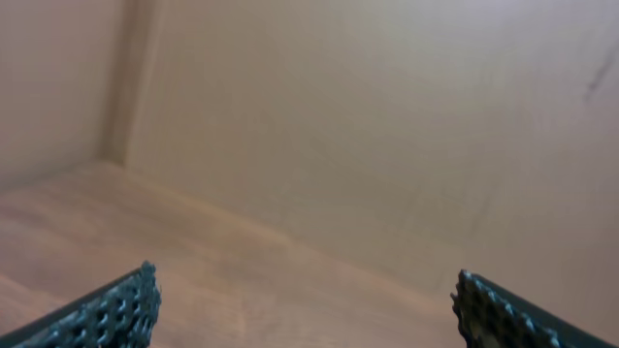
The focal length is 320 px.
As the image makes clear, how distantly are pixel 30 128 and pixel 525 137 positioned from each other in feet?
3.126

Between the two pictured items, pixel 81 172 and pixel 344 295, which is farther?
pixel 81 172

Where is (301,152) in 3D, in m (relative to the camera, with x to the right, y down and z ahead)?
(-0.019, -0.047, 0.700)

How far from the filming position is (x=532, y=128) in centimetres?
62.0

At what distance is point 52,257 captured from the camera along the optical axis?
46.7 centimetres

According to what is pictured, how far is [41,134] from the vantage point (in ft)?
1.981

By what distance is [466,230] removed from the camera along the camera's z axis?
0.699 metres

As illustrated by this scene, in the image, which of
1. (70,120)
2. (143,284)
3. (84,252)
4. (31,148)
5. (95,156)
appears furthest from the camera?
(95,156)

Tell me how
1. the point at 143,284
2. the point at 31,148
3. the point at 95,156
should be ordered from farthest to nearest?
the point at 95,156, the point at 31,148, the point at 143,284

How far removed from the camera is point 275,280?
0.590 metres

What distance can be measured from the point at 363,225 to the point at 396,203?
91 millimetres

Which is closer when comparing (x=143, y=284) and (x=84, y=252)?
(x=143, y=284)

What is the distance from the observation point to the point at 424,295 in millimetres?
714

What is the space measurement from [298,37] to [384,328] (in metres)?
0.585

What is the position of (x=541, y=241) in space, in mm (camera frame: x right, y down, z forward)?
(510, 149, 682)

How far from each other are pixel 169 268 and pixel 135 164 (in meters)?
0.353

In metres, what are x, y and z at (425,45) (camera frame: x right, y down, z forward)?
(0.224, -0.249, 0.606)

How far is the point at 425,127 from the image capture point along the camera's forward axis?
25.59 inches

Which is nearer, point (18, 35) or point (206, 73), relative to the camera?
point (18, 35)

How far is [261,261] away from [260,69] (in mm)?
396

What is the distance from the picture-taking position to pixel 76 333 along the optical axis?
63 millimetres

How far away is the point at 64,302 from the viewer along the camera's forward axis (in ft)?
1.340

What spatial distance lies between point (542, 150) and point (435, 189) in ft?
0.725
